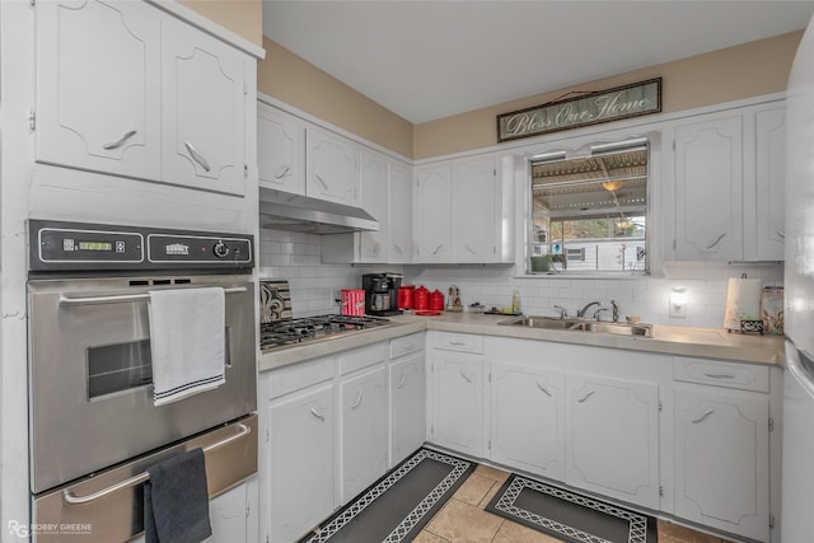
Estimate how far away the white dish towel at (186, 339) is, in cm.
129.0
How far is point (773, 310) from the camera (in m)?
2.197
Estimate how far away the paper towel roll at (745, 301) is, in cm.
224.6
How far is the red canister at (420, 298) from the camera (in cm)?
332.8
